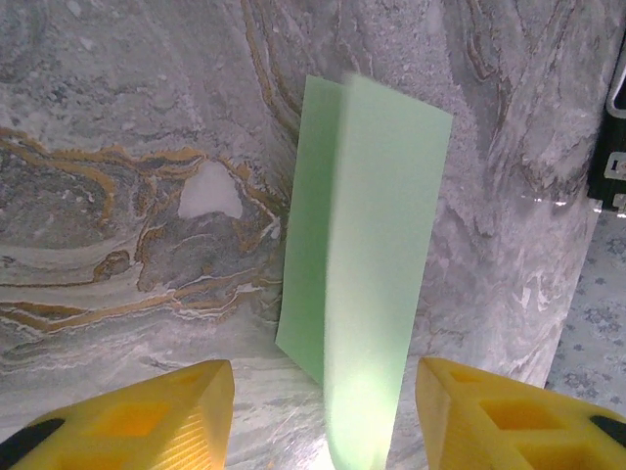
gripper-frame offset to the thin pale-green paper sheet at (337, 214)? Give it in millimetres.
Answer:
right by 5 millimeters, up by 21 millimeters, forward by 53 millimeters
